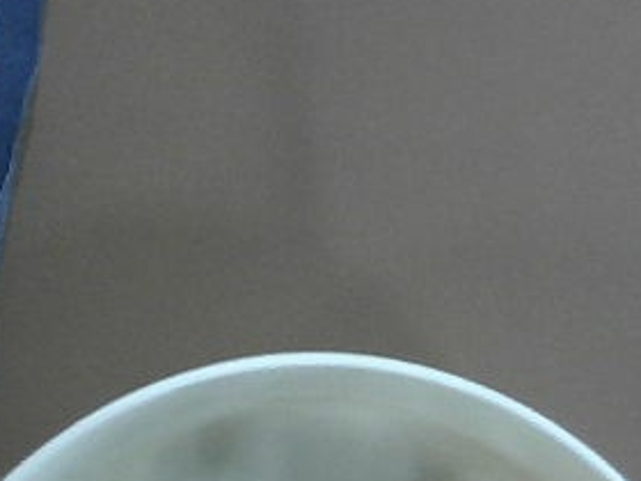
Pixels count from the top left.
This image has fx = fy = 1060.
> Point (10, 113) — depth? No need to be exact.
~8 inches
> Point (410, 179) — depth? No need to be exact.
~8 inches
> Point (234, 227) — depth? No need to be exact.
~8 inches
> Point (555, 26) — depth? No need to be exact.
~8 inches
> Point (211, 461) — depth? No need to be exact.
~7 inches
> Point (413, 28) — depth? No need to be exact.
~8 inches
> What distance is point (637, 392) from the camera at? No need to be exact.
~8 inches
